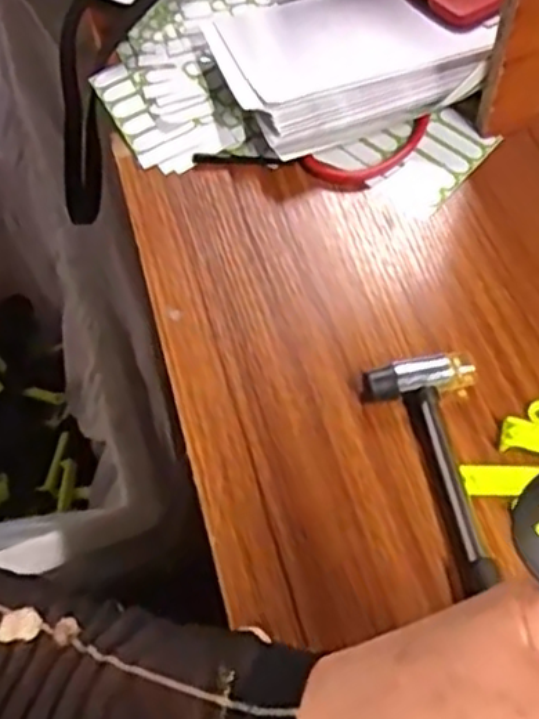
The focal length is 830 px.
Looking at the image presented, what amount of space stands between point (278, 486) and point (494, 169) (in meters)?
0.25

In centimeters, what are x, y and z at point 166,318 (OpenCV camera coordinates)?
(-5.8, -2.4, 48.0)

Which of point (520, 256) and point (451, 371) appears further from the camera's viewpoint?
point (520, 256)

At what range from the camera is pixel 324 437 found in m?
0.45

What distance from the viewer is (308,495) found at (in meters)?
0.44

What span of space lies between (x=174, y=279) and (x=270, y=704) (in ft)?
0.90

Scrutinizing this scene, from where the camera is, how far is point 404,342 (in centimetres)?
47.2

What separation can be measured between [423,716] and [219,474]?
0.22 m

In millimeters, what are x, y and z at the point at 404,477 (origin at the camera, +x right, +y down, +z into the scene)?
(68, 57, 434)

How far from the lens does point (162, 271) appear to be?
0.49 metres

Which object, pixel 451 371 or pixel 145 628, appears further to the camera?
pixel 451 371

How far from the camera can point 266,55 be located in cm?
55.7

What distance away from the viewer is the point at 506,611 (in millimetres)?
266

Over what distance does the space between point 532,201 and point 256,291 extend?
0.609 ft

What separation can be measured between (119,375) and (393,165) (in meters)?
0.28

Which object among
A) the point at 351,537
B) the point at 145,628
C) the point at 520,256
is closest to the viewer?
the point at 145,628

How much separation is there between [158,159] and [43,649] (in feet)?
1.06

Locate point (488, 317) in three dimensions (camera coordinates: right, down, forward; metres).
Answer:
(0.126, -0.025, 0.478)

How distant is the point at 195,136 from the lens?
0.53 metres

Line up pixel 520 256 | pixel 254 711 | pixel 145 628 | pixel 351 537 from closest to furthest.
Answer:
pixel 254 711 → pixel 145 628 → pixel 351 537 → pixel 520 256

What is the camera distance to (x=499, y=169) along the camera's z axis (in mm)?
525

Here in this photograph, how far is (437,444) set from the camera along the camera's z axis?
0.44m

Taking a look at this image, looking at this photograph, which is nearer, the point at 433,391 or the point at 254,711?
the point at 254,711
